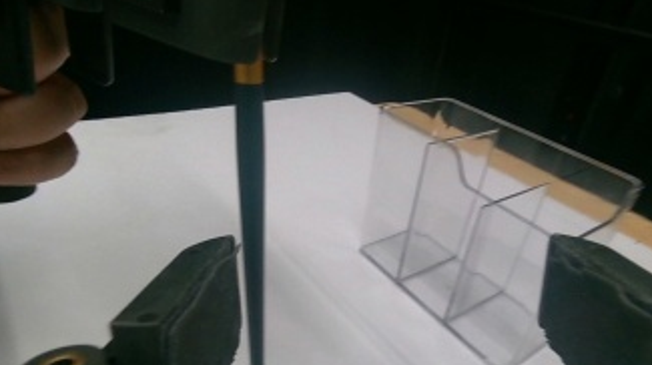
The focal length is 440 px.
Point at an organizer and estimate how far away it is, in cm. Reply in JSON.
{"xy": [466, 229], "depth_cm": 21.8}
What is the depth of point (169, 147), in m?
0.400
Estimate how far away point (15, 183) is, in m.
0.157
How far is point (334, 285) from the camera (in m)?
0.272
